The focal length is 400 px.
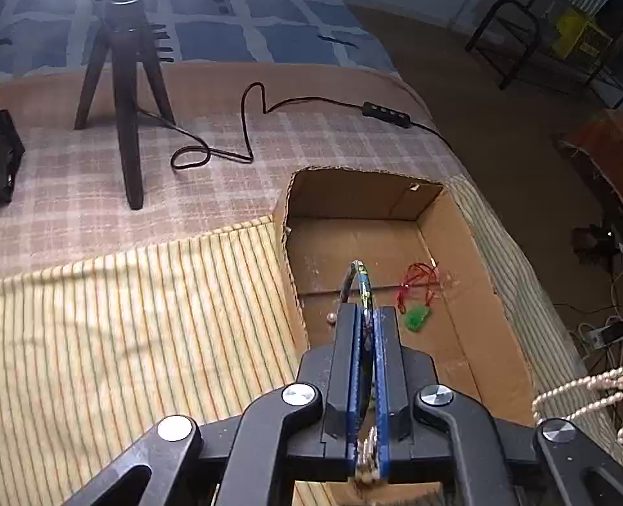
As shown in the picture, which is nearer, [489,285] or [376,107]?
[489,285]

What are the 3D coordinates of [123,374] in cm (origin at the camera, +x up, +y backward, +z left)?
(-9.0, -25.6, 13.8)

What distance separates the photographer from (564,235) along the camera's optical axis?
1.118 metres

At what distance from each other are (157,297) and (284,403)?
0.800 feet

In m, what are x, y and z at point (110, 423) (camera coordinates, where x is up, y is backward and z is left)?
(-0.121, -0.234, 0.143)

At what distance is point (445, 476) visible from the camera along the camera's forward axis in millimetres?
66

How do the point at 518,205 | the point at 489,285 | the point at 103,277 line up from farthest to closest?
1. the point at 518,205
2. the point at 489,285
3. the point at 103,277

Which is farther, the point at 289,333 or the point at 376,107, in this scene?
the point at 376,107

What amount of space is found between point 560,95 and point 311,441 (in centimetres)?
253.3

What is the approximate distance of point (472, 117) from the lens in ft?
4.407

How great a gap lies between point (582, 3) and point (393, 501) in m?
2.196

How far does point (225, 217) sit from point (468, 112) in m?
1.296

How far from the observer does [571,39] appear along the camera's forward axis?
1.525 metres

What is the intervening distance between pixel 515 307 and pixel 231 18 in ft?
2.035

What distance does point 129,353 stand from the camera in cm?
26.6

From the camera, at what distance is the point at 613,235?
1.011 meters

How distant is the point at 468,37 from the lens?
186.9cm

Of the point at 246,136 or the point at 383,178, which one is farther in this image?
the point at 246,136

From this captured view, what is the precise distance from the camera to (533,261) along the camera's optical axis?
99.4cm

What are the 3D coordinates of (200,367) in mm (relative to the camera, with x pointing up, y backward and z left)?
(-85, -278, 83)

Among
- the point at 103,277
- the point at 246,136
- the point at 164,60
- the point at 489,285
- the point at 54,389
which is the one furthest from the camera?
the point at 164,60

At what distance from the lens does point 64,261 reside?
28.2cm

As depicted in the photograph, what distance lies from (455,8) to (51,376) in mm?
2269
